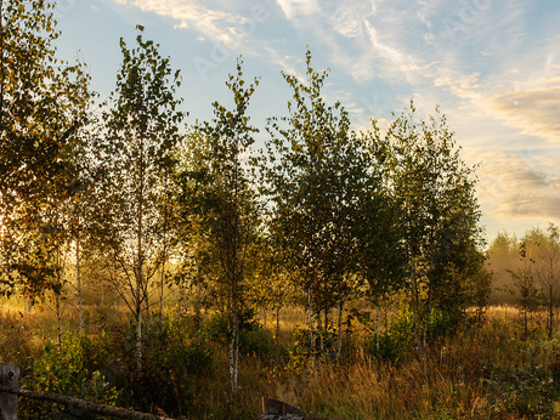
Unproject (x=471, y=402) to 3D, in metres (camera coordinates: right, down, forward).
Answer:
(2.74, 2.83, 9.46)

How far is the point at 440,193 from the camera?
22.6 metres

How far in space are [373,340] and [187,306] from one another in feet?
21.4

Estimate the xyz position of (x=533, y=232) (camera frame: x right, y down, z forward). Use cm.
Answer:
(3160, 283, 8303)

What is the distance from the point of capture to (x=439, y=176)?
22.6 metres

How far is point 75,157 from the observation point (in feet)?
32.4

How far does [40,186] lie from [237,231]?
682cm

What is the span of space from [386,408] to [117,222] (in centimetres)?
763

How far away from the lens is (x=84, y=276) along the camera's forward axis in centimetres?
1706

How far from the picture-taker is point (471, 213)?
984 inches

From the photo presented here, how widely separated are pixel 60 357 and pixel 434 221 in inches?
608

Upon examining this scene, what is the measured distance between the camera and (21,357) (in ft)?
36.4

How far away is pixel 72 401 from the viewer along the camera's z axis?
203 inches

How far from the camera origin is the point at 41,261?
815 centimetres

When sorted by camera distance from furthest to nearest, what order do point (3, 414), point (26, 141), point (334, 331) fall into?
point (334, 331) → point (26, 141) → point (3, 414)

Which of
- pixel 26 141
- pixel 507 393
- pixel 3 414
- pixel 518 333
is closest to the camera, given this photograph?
pixel 3 414

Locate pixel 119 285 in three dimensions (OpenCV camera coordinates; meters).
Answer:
(-4.02, 1.90, 14.52)

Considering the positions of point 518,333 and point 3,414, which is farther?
point 518,333

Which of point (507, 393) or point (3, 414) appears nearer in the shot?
point (3, 414)

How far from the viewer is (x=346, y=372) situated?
13765 millimetres

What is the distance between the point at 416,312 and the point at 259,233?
7370 millimetres

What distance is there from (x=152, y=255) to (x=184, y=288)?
6.81 feet

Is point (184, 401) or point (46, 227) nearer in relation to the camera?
point (46, 227)
